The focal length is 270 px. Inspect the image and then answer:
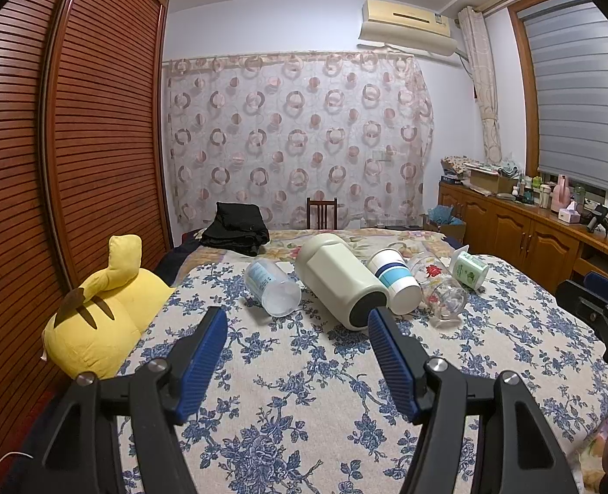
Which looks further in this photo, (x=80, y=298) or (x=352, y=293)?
(x=80, y=298)

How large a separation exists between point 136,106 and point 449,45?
237.7 centimetres

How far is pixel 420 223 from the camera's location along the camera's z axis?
2149mm

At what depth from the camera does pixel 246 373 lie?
0.250 meters

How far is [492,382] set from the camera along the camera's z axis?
64mm

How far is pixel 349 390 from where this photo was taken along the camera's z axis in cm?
22.9

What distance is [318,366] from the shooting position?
0.857 feet

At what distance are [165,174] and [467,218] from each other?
248.2cm

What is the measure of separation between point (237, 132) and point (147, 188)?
1122mm

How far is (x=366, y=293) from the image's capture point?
0.291 metres

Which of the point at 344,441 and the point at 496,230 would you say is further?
the point at 496,230

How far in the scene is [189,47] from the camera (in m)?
1.655

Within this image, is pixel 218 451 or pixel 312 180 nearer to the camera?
pixel 218 451

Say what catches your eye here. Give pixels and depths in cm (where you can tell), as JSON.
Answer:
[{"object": "clear plastic cup", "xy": [273, 286]}, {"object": "large cream cup", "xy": [338, 286], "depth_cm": 30.8}]

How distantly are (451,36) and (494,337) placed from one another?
2626 mm

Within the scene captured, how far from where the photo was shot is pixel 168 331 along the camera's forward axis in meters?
0.307

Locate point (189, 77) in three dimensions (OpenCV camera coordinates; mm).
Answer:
(-946, -1398, 1733)

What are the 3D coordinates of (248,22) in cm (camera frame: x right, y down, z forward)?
(-45.9, -188.3, 162.0)
